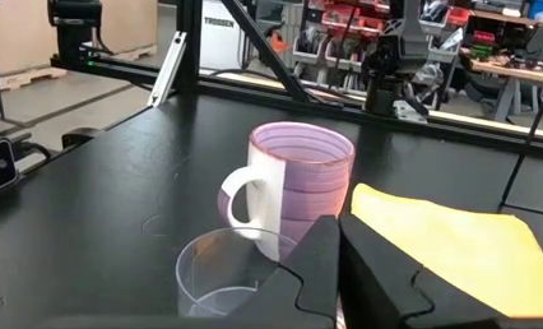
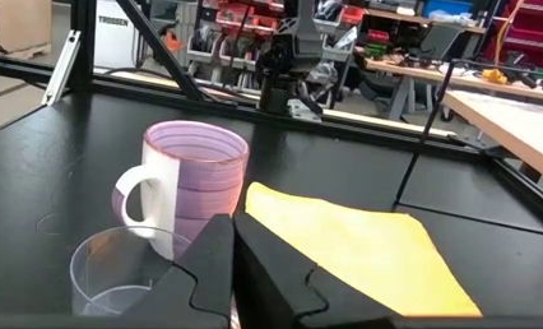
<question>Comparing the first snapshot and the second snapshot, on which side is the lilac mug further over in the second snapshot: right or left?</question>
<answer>left</answer>
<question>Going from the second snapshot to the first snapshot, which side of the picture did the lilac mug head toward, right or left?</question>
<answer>right</answer>
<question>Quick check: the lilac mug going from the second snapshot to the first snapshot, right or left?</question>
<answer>right</answer>
